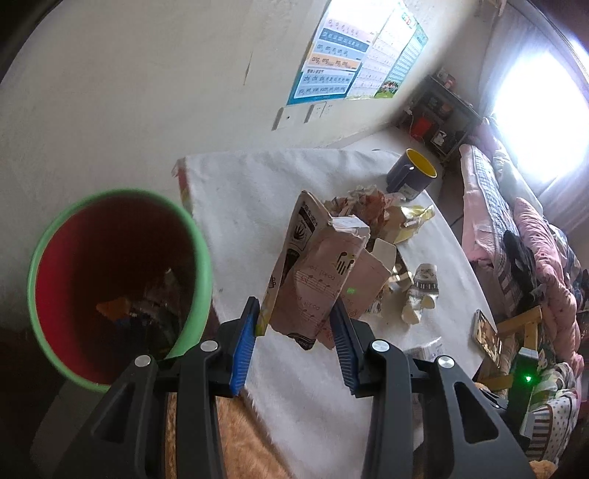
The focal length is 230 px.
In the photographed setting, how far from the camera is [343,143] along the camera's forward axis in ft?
4.131

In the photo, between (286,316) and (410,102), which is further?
(410,102)

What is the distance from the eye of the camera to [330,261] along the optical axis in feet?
0.338

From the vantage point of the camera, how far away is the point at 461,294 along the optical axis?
363mm

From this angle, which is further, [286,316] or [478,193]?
[478,193]

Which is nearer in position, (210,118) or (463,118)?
(210,118)

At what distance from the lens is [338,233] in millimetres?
99

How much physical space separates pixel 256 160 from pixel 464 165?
1498 mm

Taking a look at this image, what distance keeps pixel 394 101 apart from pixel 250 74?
57.91 inches

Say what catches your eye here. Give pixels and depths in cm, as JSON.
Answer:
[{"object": "pink carton", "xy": [317, 287], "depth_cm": 10.6}]

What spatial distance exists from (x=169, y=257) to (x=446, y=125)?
2.663 metres

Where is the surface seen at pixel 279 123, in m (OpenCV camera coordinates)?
(-0.051, -0.406, 0.655)

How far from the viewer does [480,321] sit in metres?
0.335

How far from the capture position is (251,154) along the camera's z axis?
1.156 ft

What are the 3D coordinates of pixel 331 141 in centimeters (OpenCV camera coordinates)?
(19.7, -57.9, 111.5)

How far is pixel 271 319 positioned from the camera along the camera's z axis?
0.379 feet

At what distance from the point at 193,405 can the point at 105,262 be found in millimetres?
350

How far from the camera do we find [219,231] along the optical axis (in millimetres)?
265
